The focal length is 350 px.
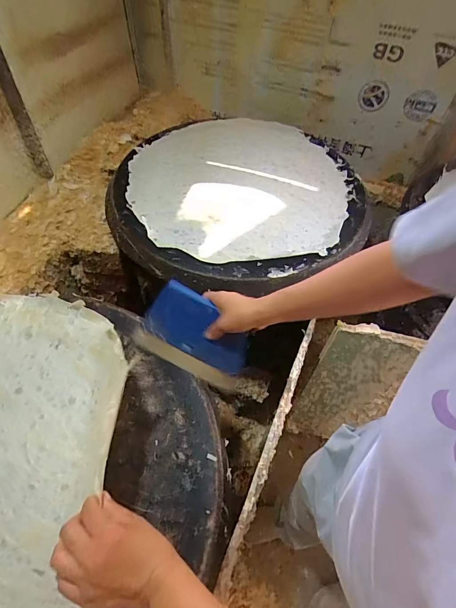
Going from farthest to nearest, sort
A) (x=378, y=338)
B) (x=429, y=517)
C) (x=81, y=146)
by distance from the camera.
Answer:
(x=81, y=146)
(x=378, y=338)
(x=429, y=517)

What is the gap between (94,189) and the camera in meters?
0.968

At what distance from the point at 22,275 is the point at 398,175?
3.921ft

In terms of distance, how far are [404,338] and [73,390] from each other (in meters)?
0.640

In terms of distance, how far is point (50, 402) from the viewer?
52.7cm

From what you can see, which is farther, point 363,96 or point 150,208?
point 363,96

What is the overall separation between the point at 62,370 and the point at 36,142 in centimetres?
63.4

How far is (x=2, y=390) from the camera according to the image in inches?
21.27

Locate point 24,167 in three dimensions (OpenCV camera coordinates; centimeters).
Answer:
(-52.4, -35.2, 90.4)

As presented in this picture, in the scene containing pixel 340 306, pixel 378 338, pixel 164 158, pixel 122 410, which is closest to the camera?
pixel 340 306

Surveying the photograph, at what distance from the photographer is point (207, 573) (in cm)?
43.0

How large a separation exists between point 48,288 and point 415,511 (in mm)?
873

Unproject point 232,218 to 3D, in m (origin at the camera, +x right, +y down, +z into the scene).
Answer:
(0.009, -0.183, 0.750)

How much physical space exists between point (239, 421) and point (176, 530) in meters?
0.766

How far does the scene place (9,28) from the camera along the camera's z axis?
72.1cm

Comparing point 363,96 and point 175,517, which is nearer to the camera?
point 175,517

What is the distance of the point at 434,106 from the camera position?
1019 millimetres

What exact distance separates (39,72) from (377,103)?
94.0cm

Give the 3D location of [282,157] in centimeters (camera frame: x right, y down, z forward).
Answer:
(13.3, -36.2, 86.6)

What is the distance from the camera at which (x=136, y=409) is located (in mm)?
532

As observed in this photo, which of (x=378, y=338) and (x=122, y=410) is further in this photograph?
(x=378, y=338)

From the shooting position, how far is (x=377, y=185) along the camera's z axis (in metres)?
1.200

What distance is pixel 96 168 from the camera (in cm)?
100.0
